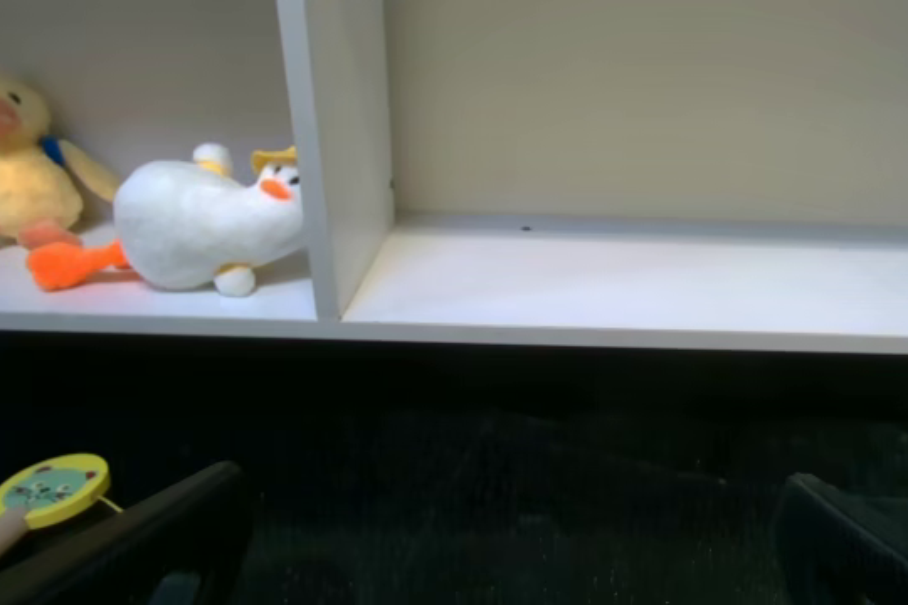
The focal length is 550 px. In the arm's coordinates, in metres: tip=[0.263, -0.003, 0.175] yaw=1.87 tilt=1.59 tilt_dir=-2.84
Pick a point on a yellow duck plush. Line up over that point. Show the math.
Yellow duck plush: pixel (29, 194)
Where the gripper would land: below the picture
Error right in the picture ≈ -0.340 m
Error up in the picture ≈ 0.292 m
Picture right, in the arm's axes = (cos(yaw), sin(yaw)) = (cos(1.87), sin(1.87)) = (-0.295, 0.956)
Picture up, in the arm's axes = (-sin(yaw), cos(yaw)) = (-0.956, -0.295)
Move = error right · picture right + error up · picture up = -0.340 · (-0.295, 0.956) + 0.292 · (-0.956, -0.295) = (-0.179, -0.411) m
Target = tip + move = (0.263, -0.003) + (-0.179, -0.411) = (0.084, -0.414) m
Distance to move = √((-0.179)² + (-0.411)²) = 0.448 m
Lined up to begin with (within 0.02 m)? 0.448 ≥ 0.02, so no
